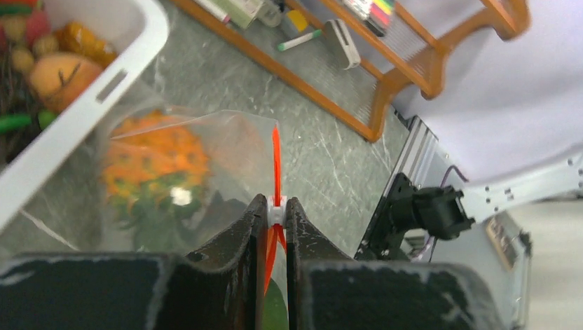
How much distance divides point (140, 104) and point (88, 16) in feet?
0.380

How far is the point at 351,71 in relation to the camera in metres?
0.649

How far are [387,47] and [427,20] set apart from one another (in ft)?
0.562

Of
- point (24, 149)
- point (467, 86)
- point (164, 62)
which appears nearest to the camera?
point (24, 149)

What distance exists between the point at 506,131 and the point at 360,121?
0.355 meters

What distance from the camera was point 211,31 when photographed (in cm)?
50.8

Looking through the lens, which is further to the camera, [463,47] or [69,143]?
[463,47]

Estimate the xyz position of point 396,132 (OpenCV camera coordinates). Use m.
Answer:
(0.243, -0.075, 0.703)

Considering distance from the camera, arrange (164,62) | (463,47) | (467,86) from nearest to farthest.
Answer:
(164,62) < (463,47) < (467,86)

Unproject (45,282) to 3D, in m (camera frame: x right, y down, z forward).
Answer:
(-0.027, 0.013, 0.033)

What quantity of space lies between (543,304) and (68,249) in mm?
1471

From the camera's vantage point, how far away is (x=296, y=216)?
110mm

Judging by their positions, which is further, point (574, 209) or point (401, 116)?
point (574, 209)

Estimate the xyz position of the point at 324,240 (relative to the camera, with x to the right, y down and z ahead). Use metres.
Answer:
(0.010, 0.022, 0.090)

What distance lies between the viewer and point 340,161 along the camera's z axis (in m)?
0.583

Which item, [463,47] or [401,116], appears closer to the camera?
[463,47]

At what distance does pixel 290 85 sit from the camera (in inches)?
22.37

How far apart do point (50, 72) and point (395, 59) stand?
46.5cm

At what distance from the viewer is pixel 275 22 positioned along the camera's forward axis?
1.803ft

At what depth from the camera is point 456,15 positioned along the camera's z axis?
564 millimetres

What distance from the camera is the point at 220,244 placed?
8.7 centimetres

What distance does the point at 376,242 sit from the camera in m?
0.566

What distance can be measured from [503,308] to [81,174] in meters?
0.932
